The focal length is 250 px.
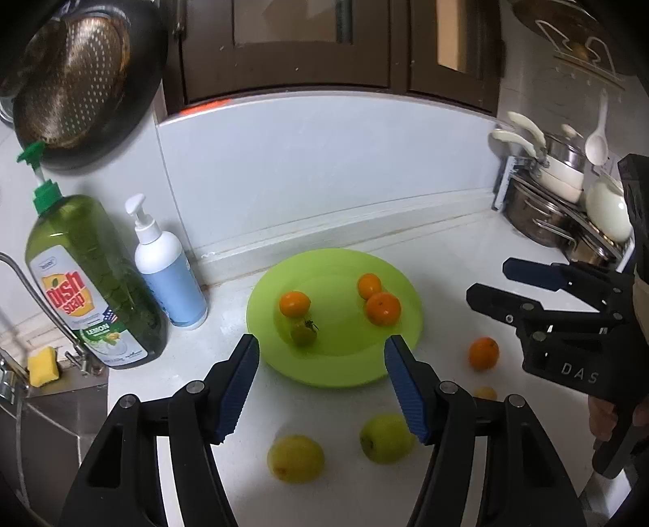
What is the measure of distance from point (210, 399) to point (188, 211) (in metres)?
0.293

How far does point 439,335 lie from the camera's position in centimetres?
29.2

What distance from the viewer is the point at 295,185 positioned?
1.110 feet

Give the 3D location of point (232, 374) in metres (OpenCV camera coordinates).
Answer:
(-0.033, 0.037, 0.084)

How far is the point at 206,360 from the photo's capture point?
271mm

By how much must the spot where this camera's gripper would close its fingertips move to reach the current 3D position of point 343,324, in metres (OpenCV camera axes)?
(0.028, 0.026, 0.176)

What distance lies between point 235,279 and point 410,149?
0.364 m

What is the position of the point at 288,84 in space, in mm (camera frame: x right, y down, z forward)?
(-50, -285, 290)

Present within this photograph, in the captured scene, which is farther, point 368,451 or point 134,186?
point 134,186

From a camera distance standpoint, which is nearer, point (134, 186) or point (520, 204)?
point (134, 186)

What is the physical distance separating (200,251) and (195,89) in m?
0.242

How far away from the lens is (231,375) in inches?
3.27

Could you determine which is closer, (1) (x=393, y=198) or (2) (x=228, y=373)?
(2) (x=228, y=373)

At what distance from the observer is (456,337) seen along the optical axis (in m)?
0.288

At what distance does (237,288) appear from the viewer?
0.362 meters

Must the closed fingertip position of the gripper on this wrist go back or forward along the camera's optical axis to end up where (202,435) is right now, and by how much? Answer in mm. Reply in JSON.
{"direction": "back", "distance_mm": 77}

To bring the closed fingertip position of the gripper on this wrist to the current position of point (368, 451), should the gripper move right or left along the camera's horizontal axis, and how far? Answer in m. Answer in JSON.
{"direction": "right", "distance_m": 0.041}

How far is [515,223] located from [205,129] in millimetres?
695

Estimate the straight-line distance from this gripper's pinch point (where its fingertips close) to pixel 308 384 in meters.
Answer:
0.130

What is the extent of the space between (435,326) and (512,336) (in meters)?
0.131

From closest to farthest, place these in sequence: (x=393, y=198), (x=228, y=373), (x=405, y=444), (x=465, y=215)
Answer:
(x=228, y=373) → (x=405, y=444) → (x=393, y=198) → (x=465, y=215)

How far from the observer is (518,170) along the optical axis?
0.454 m

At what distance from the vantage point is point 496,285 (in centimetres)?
35.5

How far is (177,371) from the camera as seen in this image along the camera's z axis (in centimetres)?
25.6

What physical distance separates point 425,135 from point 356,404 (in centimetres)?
42.6

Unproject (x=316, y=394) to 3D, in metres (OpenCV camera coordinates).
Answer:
(-0.005, 0.127, 0.244)

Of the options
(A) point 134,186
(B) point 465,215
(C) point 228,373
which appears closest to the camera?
(C) point 228,373
